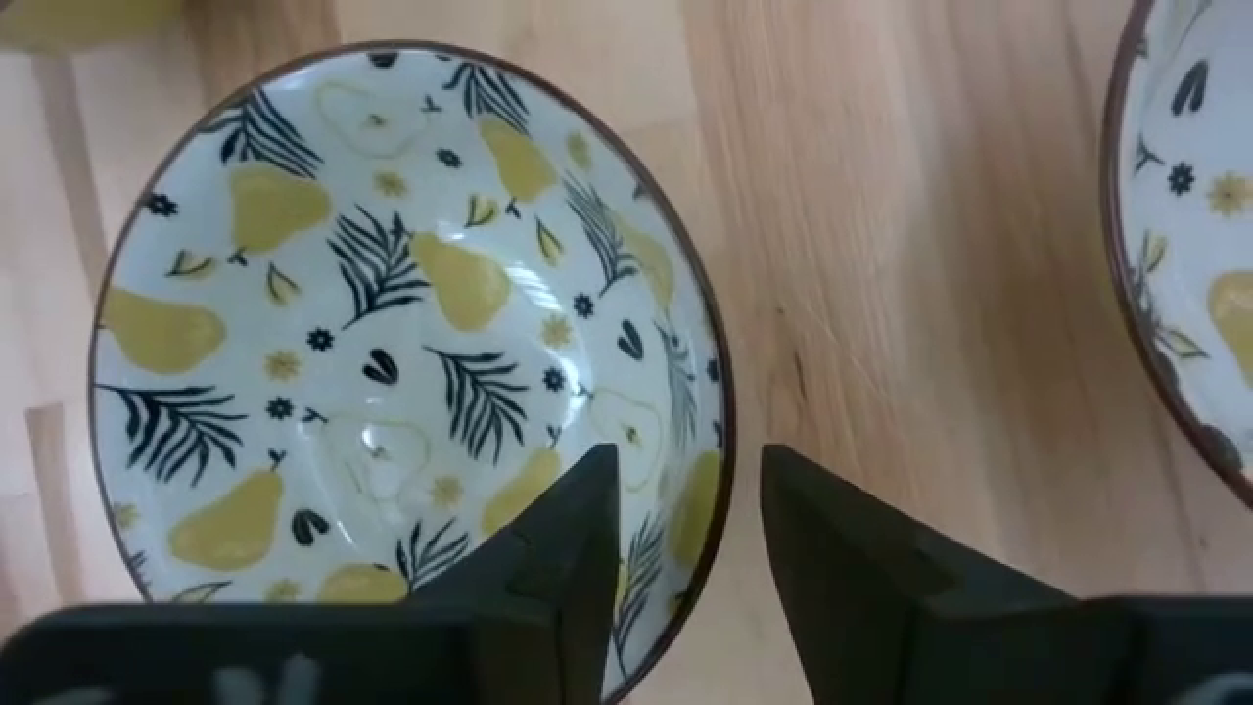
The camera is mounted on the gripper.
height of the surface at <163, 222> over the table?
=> 2 inches.
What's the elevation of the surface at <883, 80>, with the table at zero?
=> 0 inches.
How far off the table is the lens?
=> 6 inches.
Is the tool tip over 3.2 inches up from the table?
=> No.
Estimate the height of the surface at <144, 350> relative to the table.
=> 2 inches.
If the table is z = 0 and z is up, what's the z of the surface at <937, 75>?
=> 0 inches.
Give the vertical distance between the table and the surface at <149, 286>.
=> 2 inches.
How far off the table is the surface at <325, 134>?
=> 2 inches.
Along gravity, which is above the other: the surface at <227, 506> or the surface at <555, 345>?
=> The surface at <227, 506>.
